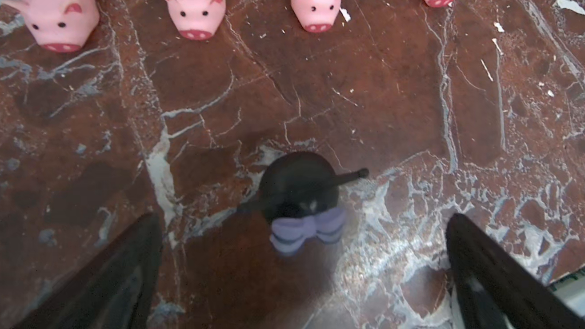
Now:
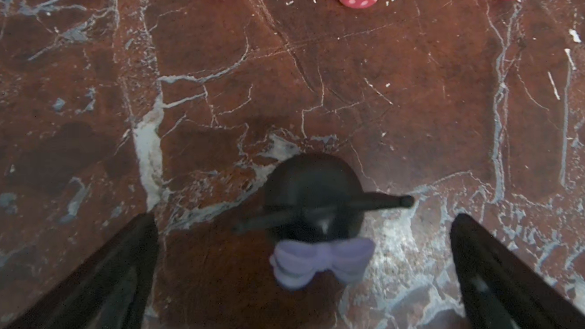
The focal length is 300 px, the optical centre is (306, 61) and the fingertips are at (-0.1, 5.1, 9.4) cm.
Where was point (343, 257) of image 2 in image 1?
[324, 223]
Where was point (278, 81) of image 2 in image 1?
[261, 101]
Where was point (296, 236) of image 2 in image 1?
[287, 215]
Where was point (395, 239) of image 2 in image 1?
[373, 216]
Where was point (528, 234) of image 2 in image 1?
[481, 194]
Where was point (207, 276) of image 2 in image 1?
[222, 271]
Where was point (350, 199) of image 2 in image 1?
[325, 180]
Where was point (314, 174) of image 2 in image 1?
[296, 168]
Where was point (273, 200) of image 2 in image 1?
[265, 192]
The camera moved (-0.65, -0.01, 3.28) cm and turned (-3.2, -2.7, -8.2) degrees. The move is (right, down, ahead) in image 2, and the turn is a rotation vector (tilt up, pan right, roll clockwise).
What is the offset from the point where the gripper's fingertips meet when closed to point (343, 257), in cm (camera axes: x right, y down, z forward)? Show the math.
Same point in image 1: (324, 223)
Lens distortion: small
With the camera's turn undone = (324, 223) rotated by (3.2, 2.7, 8.2) degrees = (316, 204)
Disparity in y = 204 - 257 = -53 px
Pixels from centre = 204 - 61 = 143 px
Depth = (focal length * move down - pixels from centre * move ahead) / disparity = (300 * (-0.01) - 143 * 3.28) / (-53) = (-3 - 469.04) / (-53) = -472.04 / (-53) = 8.9 cm
Right of the camera ≈ 1.1 cm
Down from the camera ≈ 5.4 cm
From the fingertips = (right, down, depth) - fingertips = (1.1, 5.4, 8.9) - (-0.1, 5.1, 9.4) = (1.2, 0.3, -0.5) cm
Between the fingers? yes
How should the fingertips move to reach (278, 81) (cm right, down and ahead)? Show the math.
Same point in image 1: (261, 101)
Lens distortion: small
With the camera's turn undone = (261, 101) rotated by (3.2, 2.7, 8.2) degrees = (272, 78)
Disparity in x = 272 - 278 = -6 px, too small to triangulate
Estimated depth ≈ 14.6 cm
Right of the camera = (x - centre x) * depth / focal length = (278 - 306) * 14.6 / 300 = -1.4 cm
Down from the camera = (y - centre y) * depth / focal length = (81 - 61) * 14.6 / 300 = 1.0 cm
From the fingertips = (right, down, depth) - fingertips = (-1.4, 1.0, 14.6) - (-0.1, 5.1, 9.4) = (-1.3, -4.1, 5.2) cm
Between the fingers? no
